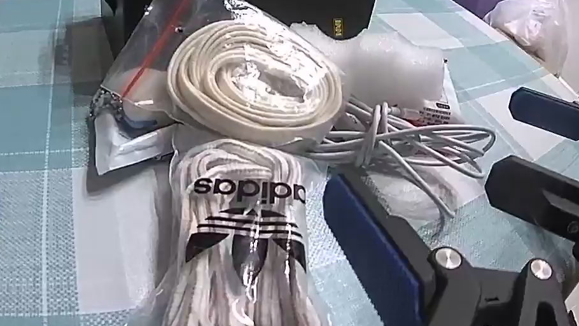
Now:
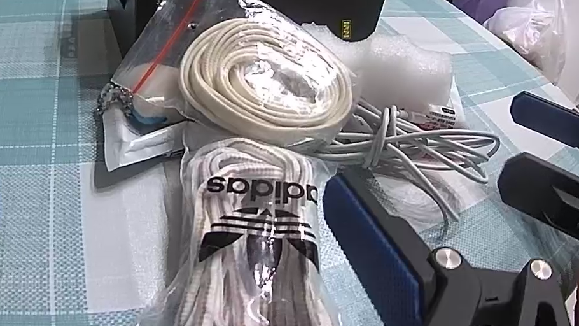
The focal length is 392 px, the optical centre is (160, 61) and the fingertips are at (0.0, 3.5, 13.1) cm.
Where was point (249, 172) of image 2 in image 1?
[236, 172]
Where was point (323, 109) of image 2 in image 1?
[311, 108]
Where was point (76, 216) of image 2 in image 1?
[68, 221]
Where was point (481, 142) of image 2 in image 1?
[476, 137]
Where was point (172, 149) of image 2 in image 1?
[162, 152]
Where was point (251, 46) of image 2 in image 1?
[238, 47]
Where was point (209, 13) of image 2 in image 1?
[196, 17]
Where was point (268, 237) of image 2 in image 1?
[255, 237]
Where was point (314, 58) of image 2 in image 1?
[302, 58]
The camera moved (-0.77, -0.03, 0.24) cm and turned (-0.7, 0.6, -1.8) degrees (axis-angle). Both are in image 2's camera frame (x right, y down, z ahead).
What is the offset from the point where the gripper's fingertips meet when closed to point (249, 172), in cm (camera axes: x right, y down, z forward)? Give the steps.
In image 1: (236, 172)
Lens distortion: too large to triangulate
Depth by eye ≈ 14.6 cm
Right of the camera ≈ 3.5 cm
Down from the camera ≈ 4.3 cm
Offset = (right, down, depth) − fingertips = (3.5, 4.3, 14.6) − (0.0, 3.5, 13.1) = (3.5, 0.8, 1.5) cm
Is that point where the fingertips would close? maybe
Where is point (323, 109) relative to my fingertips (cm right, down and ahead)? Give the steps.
In image 1: (311, 108)
Lens distortion: too large to triangulate
Depth by eye ≈ 16.7 cm
Right of the camera ≈ 7.4 cm
Down from the camera ≈ 2.2 cm
Offset = (right, down, depth) − fingertips = (7.4, 2.2, 16.7) − (0.0, 3.5, 13.1) = (7.4, -1.3, 3.6) cm
Is that point where the fingertips would close? no
